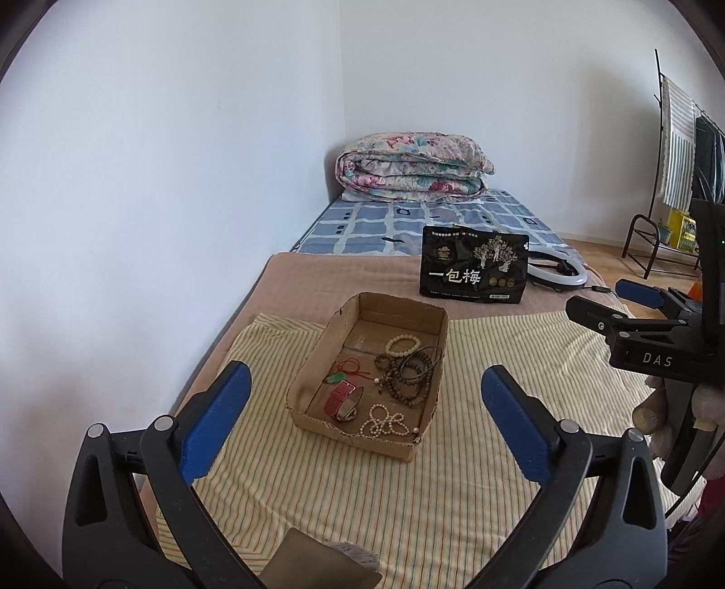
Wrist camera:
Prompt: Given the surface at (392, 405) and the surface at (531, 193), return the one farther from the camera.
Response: The surface at (531, 193)

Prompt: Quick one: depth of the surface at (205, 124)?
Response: Approx. 0.394 metres

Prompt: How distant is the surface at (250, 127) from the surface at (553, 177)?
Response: Approx. 1.845 metres

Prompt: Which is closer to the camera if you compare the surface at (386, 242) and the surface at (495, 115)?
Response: The surface at (386, 242)

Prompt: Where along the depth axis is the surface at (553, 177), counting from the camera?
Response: Approx. 1.474 metres

